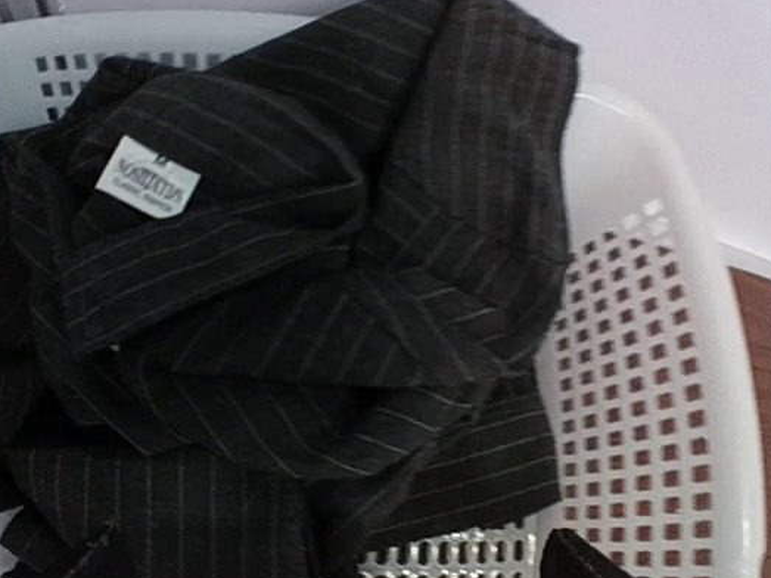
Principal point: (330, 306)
Prompt: If the gripper's fingertips are the origin and the axes are the camera's (x right, y down, z forward), what are the small white neck label's coordinates in cm?
Response: [-6.5, -10.0, 7.1]

